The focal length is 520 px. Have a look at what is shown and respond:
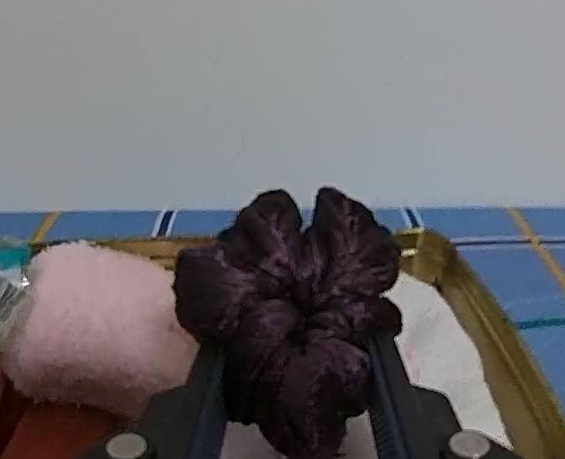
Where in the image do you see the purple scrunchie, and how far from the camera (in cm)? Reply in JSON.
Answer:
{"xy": [297, 317], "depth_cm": 12.6}

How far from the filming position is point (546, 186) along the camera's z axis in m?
0.36

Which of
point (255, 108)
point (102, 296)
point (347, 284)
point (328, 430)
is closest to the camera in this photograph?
point (328, 430)

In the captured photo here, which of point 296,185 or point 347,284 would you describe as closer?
point 347,284

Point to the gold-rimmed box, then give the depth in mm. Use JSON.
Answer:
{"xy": [486, 308], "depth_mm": 191}

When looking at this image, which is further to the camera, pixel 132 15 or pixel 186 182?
pixel 186 182

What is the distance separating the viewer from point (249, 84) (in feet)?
1.01

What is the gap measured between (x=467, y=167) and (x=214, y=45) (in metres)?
0.19

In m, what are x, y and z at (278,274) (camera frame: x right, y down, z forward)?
(-0.001, 0.011, 0.131)

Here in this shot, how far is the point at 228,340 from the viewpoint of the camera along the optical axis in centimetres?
12.3

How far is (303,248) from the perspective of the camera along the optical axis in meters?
0.14

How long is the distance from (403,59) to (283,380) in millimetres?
247

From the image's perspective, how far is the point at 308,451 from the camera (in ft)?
0.36

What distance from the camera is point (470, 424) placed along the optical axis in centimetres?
14.3

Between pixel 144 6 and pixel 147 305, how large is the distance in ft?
0.59

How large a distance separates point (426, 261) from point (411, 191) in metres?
0.13

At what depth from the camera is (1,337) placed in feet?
0.51

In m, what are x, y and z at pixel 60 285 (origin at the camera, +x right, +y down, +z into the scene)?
(-0.088, 0.022, 0.190)

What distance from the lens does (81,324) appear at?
0.19 meters
